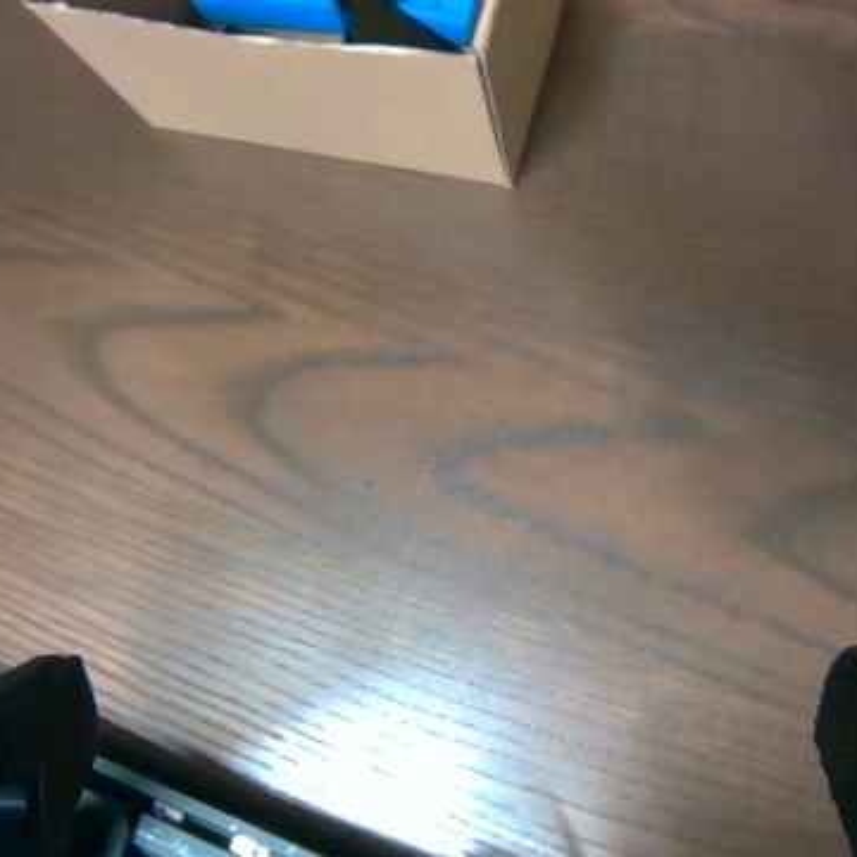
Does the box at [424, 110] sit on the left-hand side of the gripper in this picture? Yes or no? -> yes
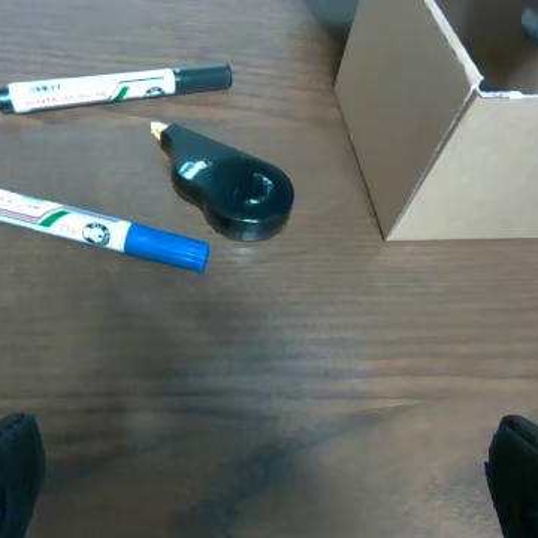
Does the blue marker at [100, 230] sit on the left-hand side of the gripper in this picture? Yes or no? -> yes
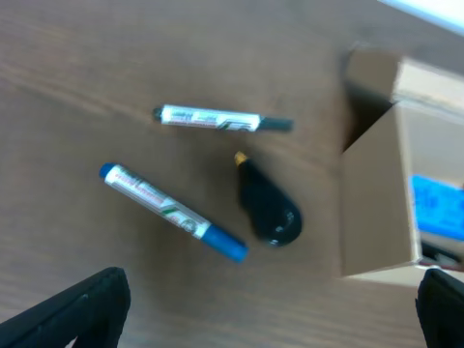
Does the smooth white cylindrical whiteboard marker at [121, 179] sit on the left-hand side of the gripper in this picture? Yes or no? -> yes
